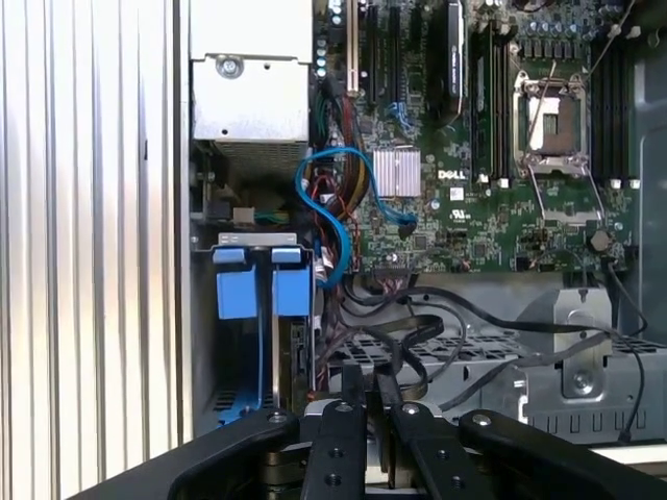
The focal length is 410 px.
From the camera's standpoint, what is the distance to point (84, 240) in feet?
1.189

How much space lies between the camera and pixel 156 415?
371 mm

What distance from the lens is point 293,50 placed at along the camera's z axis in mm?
223

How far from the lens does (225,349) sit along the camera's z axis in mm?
347

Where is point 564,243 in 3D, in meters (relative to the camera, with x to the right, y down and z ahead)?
(0.228, -0.012, 0.403)

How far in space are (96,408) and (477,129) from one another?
0.426 m

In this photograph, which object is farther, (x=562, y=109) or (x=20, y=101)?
(x=562, y=109)

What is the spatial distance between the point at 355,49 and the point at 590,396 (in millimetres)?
346

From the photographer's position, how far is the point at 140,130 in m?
0.370

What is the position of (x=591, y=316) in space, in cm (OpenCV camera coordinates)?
(20.0, 4.7, 31.6)

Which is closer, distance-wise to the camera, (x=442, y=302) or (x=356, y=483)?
(x=356, y=483)

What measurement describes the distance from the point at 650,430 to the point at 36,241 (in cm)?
53.1

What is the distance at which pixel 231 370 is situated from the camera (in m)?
0.352

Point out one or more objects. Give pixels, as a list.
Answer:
- black disk wire [408, 334]

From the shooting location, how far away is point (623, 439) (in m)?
0.317

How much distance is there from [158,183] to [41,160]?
0.100 metres

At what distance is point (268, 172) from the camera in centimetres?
31.6

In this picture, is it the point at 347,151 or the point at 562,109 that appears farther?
the point at 562,109
